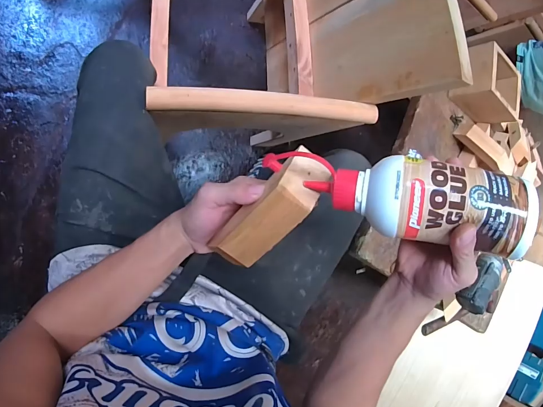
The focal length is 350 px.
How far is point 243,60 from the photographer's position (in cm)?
107.2

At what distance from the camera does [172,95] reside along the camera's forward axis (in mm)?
450

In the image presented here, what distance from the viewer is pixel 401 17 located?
18.53 inches

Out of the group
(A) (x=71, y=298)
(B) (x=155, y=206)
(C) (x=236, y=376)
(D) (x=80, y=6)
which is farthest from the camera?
(D) (x=80, y=6)

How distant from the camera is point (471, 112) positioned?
0.724 meters

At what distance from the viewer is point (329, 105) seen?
524mm

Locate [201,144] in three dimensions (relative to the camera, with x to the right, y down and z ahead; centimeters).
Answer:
(-21.2, -18.2, 104.9)

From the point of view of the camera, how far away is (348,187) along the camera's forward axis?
29.0 cm

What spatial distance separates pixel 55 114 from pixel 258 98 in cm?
75.2

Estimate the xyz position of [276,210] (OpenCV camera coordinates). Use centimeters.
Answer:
(0.5, 0.6, 31.4)

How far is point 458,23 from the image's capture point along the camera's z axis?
39.4 cm

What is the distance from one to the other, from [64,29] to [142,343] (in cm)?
103.7

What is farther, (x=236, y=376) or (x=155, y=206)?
(x=155, y=206)

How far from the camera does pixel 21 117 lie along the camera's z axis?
0.846m

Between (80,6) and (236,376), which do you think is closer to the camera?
(236,376)

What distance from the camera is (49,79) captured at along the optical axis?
2.880 feet

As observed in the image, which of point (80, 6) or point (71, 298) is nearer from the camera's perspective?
point (71, 298)

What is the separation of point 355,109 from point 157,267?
390mm

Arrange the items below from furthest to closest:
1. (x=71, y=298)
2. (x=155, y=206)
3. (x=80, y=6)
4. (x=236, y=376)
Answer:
(x=80, y=6) > (x=155, y=206) > (x=236, y=376) > (x=71, y=298)

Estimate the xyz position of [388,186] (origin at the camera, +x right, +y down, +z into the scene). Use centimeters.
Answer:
(9.2, -1.3, 26.0)

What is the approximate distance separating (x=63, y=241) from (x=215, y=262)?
0.724ft

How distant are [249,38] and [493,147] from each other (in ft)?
2.743

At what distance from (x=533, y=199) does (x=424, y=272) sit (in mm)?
126
